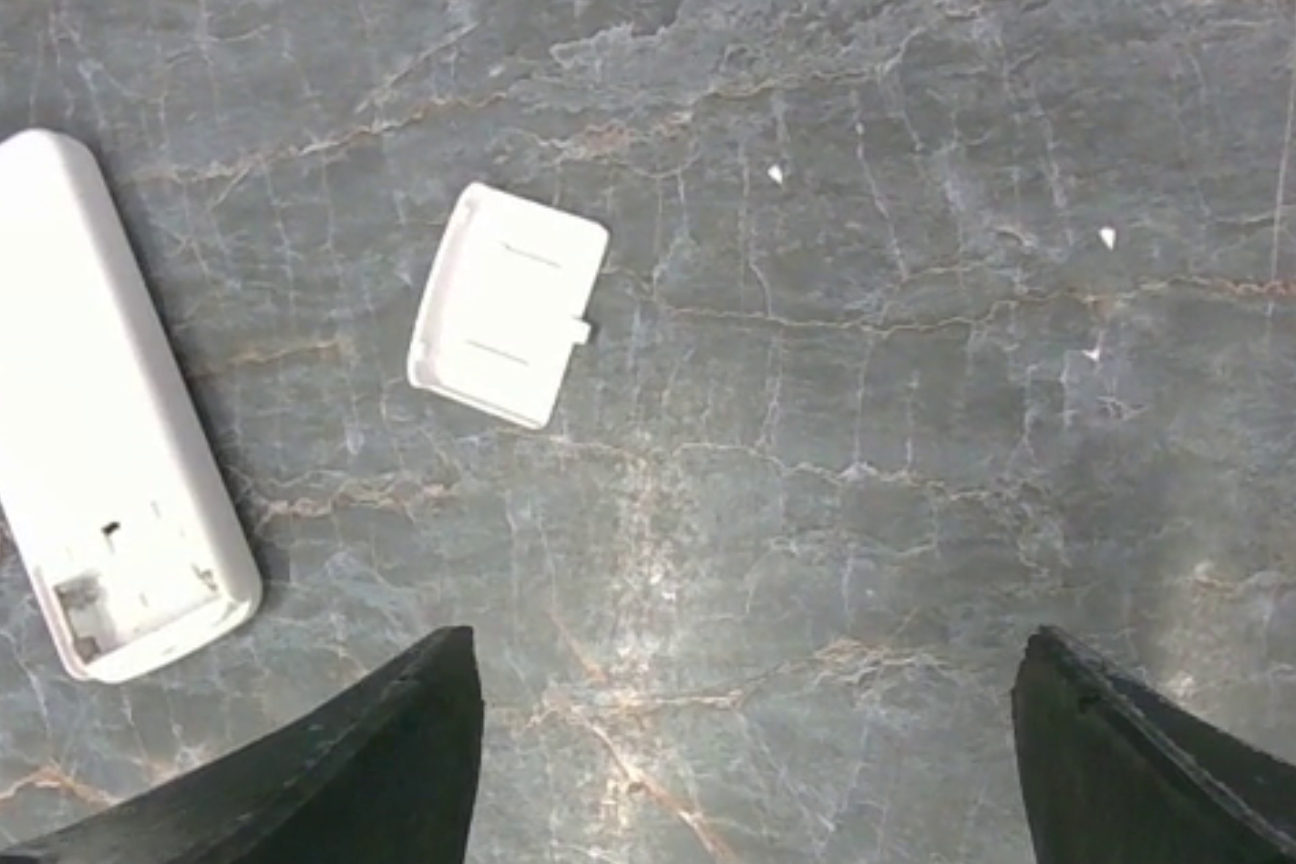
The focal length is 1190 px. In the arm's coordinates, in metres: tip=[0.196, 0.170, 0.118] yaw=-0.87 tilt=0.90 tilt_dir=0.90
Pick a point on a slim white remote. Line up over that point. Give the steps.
Slim white remote: pixel (124, 529)
Going straight down, the gripper lands at: (879, 590)
Gap right in the image ≈ -0.181 m
Gap up in the image ≈ 0.014 m
Image right, in the arm's axes = (cos(yaw), sin(yaw)) = (cos(-0.87), sin(-0.87)) = (0.645, -0.764)
Image up, in the arm's axes = (-sin(yaw), cos(yaw)) = (0.764, 0.645)
Move = gap right × image right + gap up × image up = -0.181 × (0.645, -0.764) + 0.014 × (0.764, 0.645) = (-0.106, 0.147) m
Target = tip + move = (0.196, 0.170) + (-0.106, 0.147) = (0.090, 0.317) m
Length of the move = √((-0.106)² + 0.147²) = 0.181 m
Lined up before moving (within 0.02 m)? 0.181 ≥ 0.02, so no
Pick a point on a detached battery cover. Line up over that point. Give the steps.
Detached battery cover: pixel (520, 255)
Going straight down, the gripper lands at: (879, 590)
Gap right in the image ≈ -0.082 m
Gap up in the image ≈ 0.077 m
Image right, in the arm's axes = (cos(yaw), sin(yaw)) = (cos(-0.87), sin(-0.87)) = (0.645, -0.764)
Image up, in the arm's axes = (-sin(yaw), cos(yaw)) = (0.764, 0.645)
Move = gap right × image right + gap up × image up = -0.082 × (0.645, -0.764) + 0.077 × (0.764, 0.645) = (0.006, 0.112) m
Target = tip + move = (0.196, 0.170) + (0.006, 0.112) = (0.202, 0.282) m
Length of the move = √(0.006² + 0.112²) = 0.112 m
Lined up before moving (within 0.02 m)? 0.112 ≥ 0.02, so no
